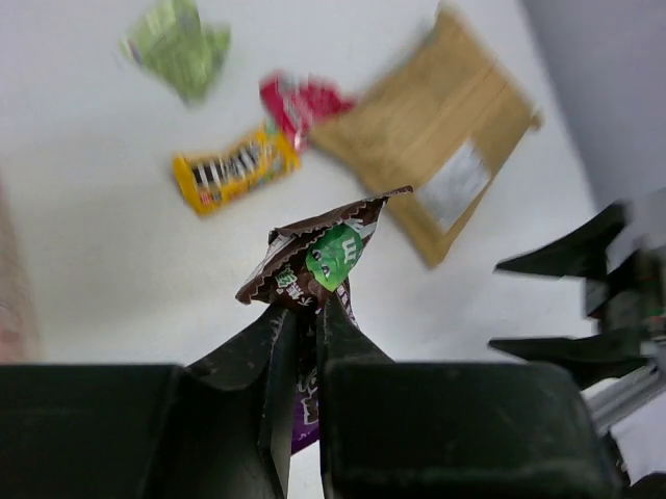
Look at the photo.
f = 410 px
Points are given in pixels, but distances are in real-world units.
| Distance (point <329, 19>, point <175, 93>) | 21.7cm |
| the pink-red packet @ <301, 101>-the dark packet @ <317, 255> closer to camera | The dark packet |
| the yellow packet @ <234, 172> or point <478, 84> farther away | Point <478, 84> |
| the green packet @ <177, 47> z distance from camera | 40.8cm |
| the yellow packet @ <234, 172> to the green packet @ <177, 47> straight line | 14.3cm |
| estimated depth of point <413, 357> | 46.5cm |
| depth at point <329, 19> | 49.9cm |
